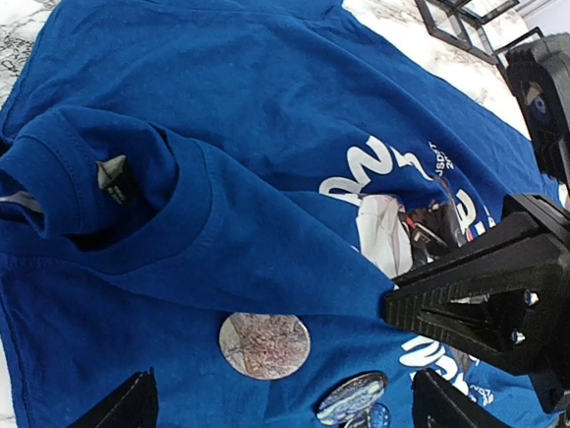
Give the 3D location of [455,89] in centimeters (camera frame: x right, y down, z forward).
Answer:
(16.9, -12.4, 28.4)

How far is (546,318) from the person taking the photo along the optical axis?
101mm

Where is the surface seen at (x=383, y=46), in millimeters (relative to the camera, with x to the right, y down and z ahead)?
(82, -138, 243)

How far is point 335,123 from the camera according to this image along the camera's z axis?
0.205 m

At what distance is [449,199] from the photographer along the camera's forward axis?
20.5cm

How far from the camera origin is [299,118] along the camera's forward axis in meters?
0.199

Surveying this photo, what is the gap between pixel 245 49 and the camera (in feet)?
0.627

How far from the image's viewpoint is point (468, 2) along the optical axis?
0.314 meters

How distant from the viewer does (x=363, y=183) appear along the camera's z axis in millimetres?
194

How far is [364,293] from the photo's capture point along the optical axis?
132 millimetres

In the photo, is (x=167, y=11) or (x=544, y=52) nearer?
(x=544, y=52)

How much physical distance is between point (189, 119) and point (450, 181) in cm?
20.6

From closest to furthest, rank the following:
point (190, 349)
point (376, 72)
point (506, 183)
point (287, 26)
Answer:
point (190, 349)
point (287, 26)
point (376, 72)
point (506, 183)

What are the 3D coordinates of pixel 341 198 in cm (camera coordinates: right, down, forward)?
(3.1, -0.9, 17.9)

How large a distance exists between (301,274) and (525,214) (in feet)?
0.359

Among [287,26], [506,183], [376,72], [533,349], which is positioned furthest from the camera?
[506,183]

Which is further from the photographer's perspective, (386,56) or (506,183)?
(506,183)

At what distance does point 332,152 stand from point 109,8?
16.6 centimetres

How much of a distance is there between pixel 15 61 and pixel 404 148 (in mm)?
270

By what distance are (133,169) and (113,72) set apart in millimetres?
81

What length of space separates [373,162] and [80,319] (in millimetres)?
182

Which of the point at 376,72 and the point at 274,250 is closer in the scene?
the point at 274,250

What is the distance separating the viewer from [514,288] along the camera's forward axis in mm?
106
